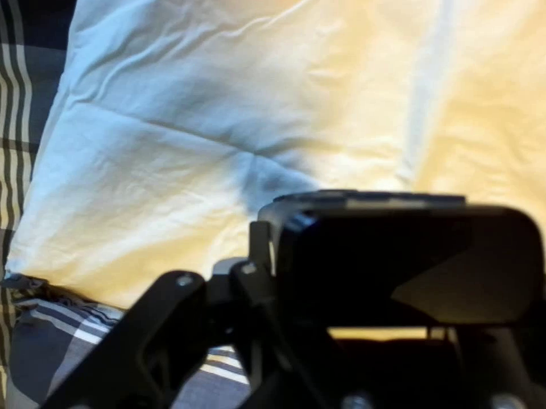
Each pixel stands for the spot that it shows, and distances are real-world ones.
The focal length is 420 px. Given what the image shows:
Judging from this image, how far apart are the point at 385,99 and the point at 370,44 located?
1.37 inches

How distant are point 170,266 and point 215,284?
0.19 meters

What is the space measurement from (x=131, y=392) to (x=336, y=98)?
0.732 feet

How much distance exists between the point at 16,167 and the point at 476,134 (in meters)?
0.35

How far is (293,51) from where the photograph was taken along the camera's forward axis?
0.828ft

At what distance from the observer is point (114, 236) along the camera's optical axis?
0.954ft

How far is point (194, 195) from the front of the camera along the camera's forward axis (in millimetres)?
282

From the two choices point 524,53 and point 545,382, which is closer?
point 545,382

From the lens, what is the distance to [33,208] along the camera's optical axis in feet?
0.94

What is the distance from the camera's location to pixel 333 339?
8.9cm

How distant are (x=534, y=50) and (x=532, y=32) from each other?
11 millimetres

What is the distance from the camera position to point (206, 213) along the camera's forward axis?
28.7 cm

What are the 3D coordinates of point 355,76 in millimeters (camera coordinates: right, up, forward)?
(50, 79, 260)

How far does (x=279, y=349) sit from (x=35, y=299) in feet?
0.98

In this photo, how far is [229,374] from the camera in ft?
1.13

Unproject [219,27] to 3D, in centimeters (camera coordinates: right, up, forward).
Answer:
(-3.2, 10.4, 24.3)

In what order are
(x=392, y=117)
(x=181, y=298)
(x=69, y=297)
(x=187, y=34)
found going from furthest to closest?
(x=69, y=297) > (x=392, y=117) > (x=187, y=34) > (x=181, y=298)

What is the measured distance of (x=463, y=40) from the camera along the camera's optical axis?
25.5 centimetres

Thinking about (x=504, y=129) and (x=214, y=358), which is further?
(x=214, y=358)

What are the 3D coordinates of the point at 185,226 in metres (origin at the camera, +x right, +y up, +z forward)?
(-0.062, -0.016, 0.290)

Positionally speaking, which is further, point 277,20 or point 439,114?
point 439,114

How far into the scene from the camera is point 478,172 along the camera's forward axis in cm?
29.2

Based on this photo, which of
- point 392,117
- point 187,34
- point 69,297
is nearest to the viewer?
point 187,34
